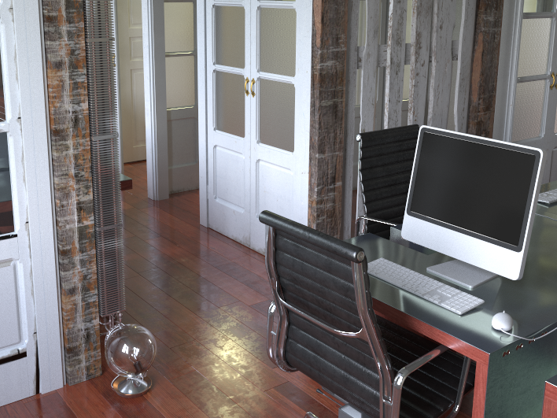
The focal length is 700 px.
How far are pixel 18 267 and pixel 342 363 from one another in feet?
4.69

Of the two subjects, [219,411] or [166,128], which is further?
[166,128]

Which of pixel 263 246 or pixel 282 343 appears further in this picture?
pixel 263 246

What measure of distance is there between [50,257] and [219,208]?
6.83ft

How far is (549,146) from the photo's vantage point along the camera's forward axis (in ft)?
16.1

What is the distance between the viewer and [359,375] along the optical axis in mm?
2134

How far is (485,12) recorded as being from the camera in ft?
13.3

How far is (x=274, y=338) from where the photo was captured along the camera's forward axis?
3.52 m

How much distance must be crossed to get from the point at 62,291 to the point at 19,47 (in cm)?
103

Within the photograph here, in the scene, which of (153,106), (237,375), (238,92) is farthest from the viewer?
(153,106)

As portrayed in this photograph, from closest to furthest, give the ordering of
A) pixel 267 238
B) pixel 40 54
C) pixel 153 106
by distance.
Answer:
pixel 267 238 → pixel 40 54 → pixel 153 106

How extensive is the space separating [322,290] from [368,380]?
0.30 meters

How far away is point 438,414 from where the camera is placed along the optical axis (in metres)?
2.18

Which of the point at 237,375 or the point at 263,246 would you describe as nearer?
the point at 237,375

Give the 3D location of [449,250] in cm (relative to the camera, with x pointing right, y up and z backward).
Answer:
(58, -14, -241)

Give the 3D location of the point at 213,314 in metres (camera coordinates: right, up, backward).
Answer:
(-0.35, -0.56, -3.76)

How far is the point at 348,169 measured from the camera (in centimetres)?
374

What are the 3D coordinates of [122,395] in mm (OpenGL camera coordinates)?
(-661, -784, -3002)

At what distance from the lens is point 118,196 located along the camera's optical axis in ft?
9.76

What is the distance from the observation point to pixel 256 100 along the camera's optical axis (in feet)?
14.2

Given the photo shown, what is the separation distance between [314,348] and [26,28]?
158cm

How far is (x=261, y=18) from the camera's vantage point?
163 inches

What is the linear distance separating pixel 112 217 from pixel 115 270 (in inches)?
9.6
